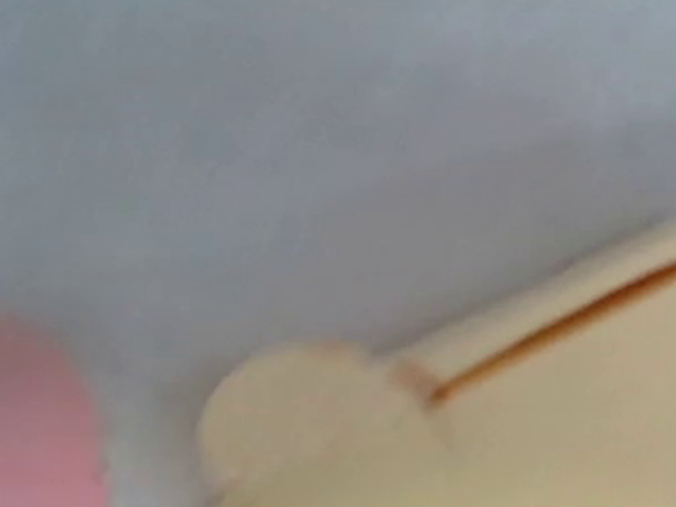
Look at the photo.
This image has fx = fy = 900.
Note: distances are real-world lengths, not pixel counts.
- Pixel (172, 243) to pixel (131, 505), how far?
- 5.1cm.
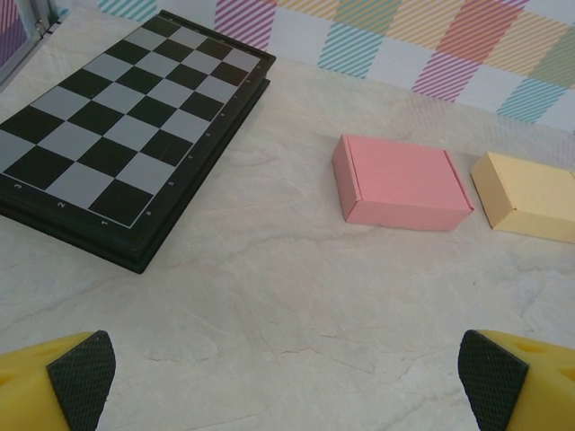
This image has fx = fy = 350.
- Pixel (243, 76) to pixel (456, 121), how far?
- 38.0cm.
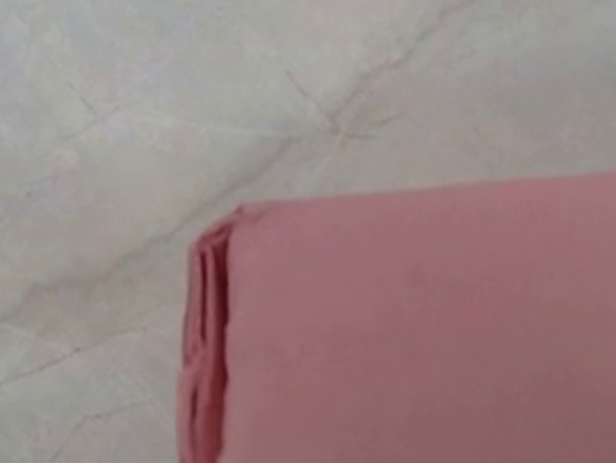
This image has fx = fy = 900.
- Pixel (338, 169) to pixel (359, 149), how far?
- 0.7cm.
